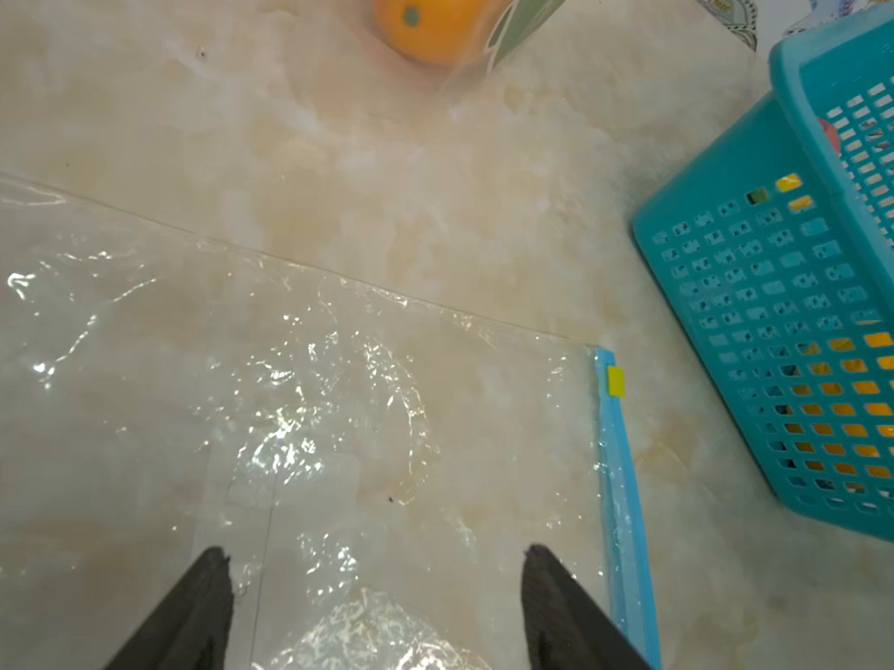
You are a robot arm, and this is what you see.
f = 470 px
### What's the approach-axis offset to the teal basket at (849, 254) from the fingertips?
121 mm

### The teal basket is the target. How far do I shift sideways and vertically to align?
right by 195 mm, up by 19 mm

